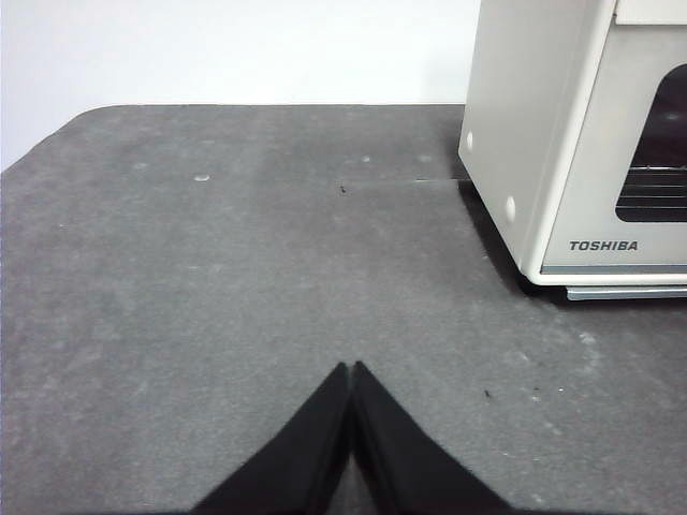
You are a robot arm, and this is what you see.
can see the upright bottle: No.
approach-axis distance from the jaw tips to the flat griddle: Not visible.
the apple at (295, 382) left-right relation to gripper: Not found.
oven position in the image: (580, 140)
